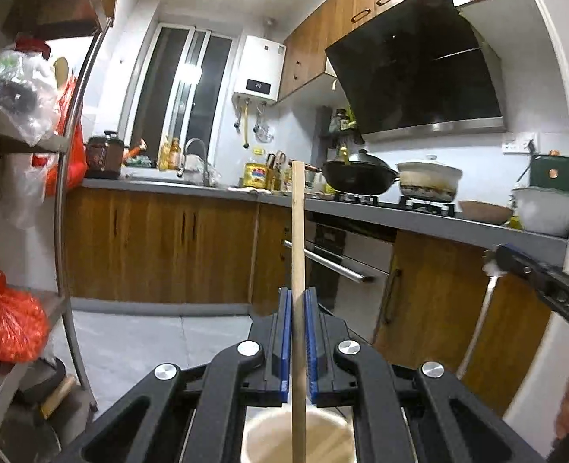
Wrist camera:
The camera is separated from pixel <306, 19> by 1.57 meters.
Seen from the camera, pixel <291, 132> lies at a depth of 1.93 meters.
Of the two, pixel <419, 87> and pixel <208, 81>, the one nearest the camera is pixel <419, 87>.
